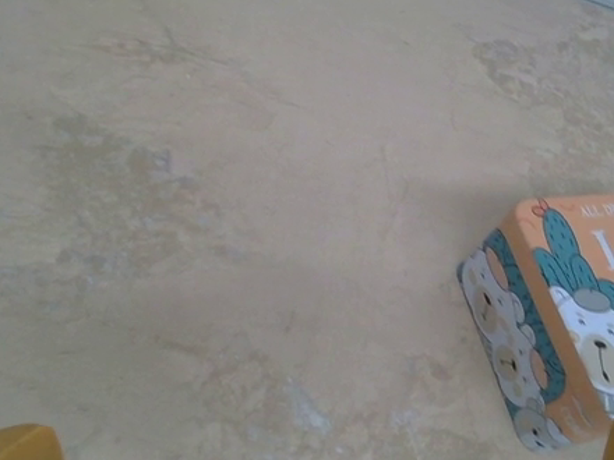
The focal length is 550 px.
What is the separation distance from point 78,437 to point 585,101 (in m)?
0.483

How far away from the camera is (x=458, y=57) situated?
0.477 metres

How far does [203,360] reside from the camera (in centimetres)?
28.4

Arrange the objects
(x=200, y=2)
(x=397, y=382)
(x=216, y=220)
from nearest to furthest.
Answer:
(x=397, y=382)
(x=216, y=220)
(x=200, y=2)

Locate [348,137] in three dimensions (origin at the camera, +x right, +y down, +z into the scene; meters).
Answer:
(0.030, -0.066, 0.393)

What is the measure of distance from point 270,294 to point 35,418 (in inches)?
5.15

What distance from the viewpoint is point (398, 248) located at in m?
0.353

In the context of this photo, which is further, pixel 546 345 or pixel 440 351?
pixel 440 351

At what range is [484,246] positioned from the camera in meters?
0.322

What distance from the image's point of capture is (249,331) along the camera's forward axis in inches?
11.73

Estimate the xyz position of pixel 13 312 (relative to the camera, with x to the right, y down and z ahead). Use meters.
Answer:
(-0.145, 0.041, 0.273)

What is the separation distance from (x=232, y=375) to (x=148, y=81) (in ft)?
0.683

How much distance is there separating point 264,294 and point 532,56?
0.365 metres

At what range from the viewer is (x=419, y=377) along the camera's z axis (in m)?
0.309

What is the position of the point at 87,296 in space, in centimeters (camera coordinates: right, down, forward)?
(-11.4, 3.5, 28.6)

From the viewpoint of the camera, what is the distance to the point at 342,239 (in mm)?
345

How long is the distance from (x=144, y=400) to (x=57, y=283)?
0.253 feet

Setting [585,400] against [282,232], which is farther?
[282,232]

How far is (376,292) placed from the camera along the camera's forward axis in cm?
33.1

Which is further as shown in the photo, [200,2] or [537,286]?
[200,2]

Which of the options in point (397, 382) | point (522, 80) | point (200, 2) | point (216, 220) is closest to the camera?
point (397, 382)

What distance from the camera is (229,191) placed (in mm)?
343

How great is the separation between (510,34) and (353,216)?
0.951 ft
